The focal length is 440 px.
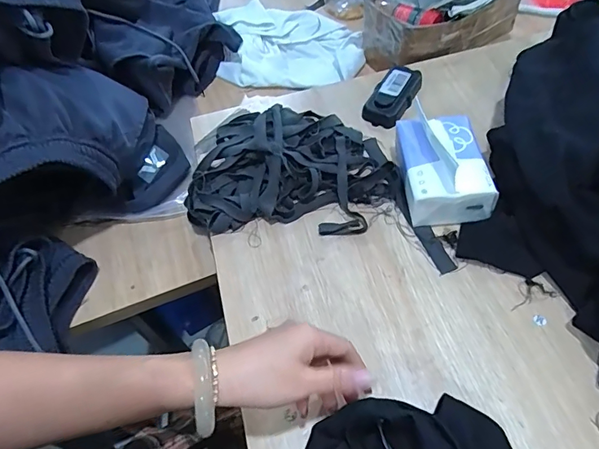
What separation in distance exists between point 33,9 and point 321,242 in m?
0.38

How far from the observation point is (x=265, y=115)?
555 mm

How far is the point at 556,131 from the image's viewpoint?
0.45 meters

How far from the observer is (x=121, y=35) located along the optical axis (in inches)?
24.44

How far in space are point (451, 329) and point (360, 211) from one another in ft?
0.54

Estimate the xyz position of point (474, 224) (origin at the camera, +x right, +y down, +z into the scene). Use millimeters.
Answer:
(194, 0, 494)

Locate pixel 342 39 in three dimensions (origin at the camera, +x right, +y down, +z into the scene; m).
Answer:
(0.072, -0.310, 0.748)

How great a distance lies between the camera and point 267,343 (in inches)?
13.68

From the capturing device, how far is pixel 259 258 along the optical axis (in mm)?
499

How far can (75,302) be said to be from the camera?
20.89 inches

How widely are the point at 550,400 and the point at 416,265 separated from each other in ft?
0.56

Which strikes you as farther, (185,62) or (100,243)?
(185,62)

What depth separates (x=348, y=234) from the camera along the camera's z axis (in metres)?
0.51

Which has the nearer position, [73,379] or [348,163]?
[73,379]

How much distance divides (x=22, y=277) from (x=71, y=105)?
0.650ft

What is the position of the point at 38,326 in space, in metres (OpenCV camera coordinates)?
(-0.284, 0.111, 0.483)

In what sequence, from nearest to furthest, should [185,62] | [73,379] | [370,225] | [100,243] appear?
[73,379], [370,225], [100,243], [185,62]

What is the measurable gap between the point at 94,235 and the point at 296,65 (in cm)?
41.5

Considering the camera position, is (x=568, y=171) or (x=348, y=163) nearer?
(x=568, y=171)

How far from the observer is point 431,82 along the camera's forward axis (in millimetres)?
629

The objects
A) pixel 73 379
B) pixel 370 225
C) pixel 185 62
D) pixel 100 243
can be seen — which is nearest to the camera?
pixel 73 379

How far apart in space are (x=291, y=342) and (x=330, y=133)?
28.4 centimetres

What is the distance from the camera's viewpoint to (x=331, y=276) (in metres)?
0.48
